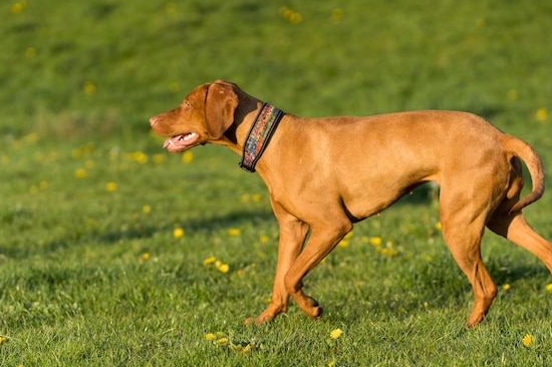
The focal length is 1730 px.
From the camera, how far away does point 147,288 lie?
1257cm

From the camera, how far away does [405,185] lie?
10.9 m

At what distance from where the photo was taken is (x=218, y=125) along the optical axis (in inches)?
432

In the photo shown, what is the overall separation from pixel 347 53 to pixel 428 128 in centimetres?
2761

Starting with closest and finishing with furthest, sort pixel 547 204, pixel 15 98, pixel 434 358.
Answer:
pixel 434 358, pixel 547 204, pixel 15 98

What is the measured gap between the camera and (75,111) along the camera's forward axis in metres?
31.5

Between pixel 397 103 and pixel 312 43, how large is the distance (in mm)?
6843

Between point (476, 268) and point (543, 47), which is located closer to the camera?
point (476, 268)

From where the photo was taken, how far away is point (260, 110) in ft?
37.0

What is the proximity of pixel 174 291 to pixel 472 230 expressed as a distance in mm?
2613

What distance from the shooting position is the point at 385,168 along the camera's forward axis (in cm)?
1085

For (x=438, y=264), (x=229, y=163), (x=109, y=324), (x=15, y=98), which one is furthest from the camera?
(x=15, y=98)

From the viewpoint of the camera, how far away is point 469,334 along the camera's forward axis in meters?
9.76

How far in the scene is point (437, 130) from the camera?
10.7 m

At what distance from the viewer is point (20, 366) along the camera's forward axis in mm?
8550

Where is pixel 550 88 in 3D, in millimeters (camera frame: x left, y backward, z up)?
(-5302, -33387, 1832)

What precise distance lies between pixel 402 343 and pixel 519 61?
27137mm

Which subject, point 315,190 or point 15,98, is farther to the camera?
point 15,98

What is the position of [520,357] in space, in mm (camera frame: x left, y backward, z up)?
(-1244, -8796, -887)

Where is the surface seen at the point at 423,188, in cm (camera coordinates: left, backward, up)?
(-182, -2144, -6)

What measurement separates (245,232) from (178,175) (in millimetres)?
6856

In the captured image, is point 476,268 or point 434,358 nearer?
point 434,358

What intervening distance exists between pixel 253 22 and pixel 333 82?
6026mm
